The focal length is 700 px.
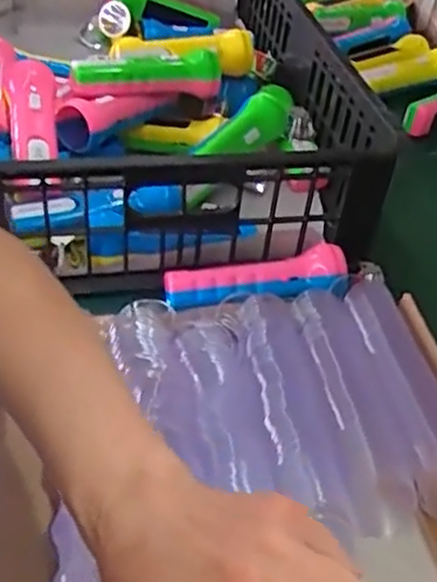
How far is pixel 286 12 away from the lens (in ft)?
2.670

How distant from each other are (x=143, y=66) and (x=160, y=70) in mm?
19

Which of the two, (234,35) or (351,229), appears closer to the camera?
(351,229)

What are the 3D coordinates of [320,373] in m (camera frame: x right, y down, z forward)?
(0.078, 0.063, 0.534)

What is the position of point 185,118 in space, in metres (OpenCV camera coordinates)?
(-0.035, -0.183, 0.750)

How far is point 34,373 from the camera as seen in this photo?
32.3 cm

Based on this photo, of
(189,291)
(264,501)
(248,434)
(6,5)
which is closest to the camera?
(264,501)

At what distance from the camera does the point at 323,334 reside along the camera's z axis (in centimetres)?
55.9

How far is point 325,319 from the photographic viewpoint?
57.2cm

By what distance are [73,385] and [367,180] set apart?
13.69 inches

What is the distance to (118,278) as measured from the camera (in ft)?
2.018

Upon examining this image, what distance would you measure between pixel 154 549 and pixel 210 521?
2.3cm

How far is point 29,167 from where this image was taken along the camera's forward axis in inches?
20.36

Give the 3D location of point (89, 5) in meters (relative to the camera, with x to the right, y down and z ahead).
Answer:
(-0.164, -0.363, 0.901)

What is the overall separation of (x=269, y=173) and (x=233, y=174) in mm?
31

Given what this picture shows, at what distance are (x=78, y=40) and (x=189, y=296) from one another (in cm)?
51.3

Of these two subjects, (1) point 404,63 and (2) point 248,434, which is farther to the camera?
(1) point 404,63

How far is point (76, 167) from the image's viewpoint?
0.516m

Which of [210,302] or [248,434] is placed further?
[210,302]

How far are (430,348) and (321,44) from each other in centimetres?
35.5

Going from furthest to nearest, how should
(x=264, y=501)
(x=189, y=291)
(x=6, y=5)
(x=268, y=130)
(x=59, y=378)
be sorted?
(x=6, y=5) → (x=268, y=130) → (x=189, y=291) → (x=59, y=378) → (x=264, y=501)

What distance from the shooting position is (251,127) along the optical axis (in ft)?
2.320

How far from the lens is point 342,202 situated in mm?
605
